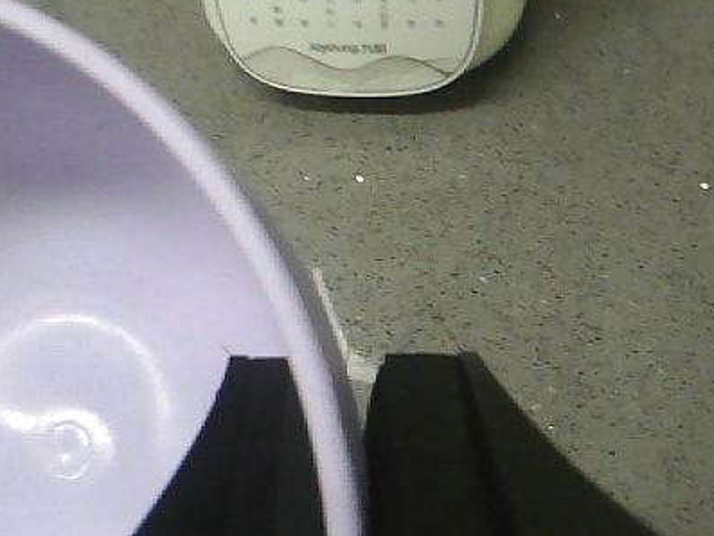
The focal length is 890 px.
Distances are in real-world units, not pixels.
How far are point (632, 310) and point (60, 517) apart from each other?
33.7 centimetres

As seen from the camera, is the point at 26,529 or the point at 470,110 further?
the point at 470,110

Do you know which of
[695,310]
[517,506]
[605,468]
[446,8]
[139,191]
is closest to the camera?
[517,506]

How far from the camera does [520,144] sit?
515mm

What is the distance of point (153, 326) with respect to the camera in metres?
0.151

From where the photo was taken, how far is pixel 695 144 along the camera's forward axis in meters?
0.505

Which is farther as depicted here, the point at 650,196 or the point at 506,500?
the point at 650,196

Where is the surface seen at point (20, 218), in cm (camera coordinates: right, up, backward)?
(-5.6, 0.8, -14.9)

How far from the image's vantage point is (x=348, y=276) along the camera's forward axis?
46.6 cm

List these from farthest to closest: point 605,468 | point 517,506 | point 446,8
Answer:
point 446,8
point 605,468
point 517,506

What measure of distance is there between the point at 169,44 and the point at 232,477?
560 millimetres

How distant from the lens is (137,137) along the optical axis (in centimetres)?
12.7

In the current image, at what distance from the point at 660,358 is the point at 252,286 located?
32.8cm

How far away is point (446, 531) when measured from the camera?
0.279 feet

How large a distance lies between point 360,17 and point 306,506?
42.5cm

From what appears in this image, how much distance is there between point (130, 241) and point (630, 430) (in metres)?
0.307

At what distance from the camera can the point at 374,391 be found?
0.104m

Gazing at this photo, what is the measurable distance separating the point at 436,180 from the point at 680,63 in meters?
0.181

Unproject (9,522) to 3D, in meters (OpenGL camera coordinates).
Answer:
(-0.059, -0.043, -0.157)

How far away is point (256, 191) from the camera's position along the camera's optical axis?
1.668 ft

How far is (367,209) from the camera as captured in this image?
1.617 feet

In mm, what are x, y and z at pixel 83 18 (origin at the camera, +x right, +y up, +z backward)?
(-198, 181, -636)

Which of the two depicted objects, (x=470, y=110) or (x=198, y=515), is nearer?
(x=198, y=515)
